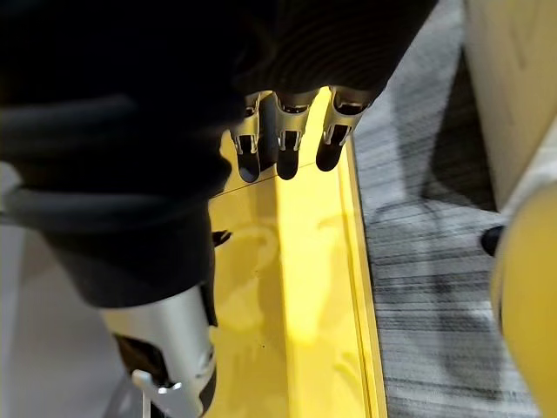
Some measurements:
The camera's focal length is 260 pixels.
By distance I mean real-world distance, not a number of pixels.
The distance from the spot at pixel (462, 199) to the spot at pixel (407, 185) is 93 millimetres.
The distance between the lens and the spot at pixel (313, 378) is 401 millimetres.
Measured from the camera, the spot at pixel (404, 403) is 507 millimetres away.
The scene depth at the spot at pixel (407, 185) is 518 millimetres.
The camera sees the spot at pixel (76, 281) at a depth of 61 millimetres.
